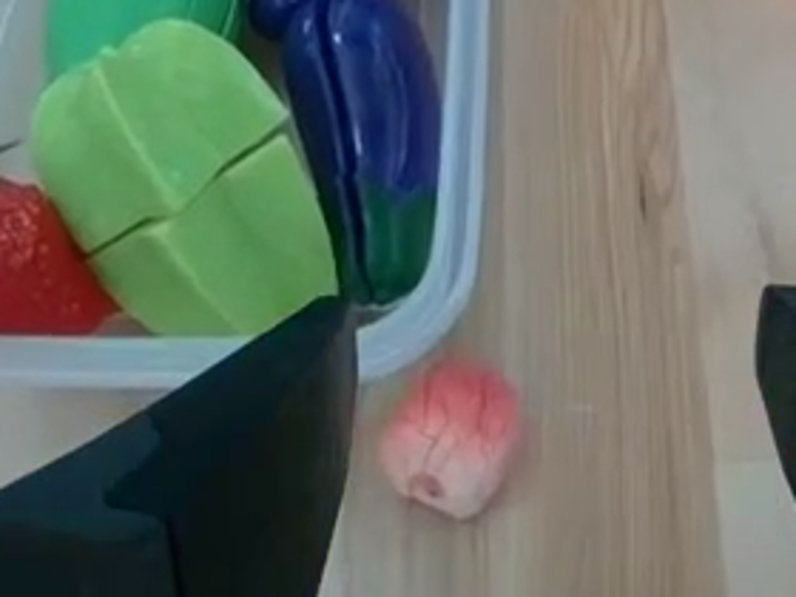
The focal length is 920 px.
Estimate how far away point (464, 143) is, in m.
0.174
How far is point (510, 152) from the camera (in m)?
0.233
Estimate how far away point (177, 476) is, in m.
0.063
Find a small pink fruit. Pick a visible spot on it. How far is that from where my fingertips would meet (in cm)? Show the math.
Where the fingertips would meet: at (552, 333), depth ≈ 11.0 cm
Small pink fruit: at (453, 427), depth ≈ 17.8 cm
Forward = object depth - fingertip depth = 17.8 - 11.0 = 6.8 cm
Right of the fingertips ≈ -1.3 cm
Down from the fingertips ≈ 3.0 cm
Straight-line distance = √(forward² + right² + down²) = √(6.8² + (-1.3)² + 3.0²) = 7.5 cm
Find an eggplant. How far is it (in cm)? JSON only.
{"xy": [359, 78], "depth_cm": 20.4}
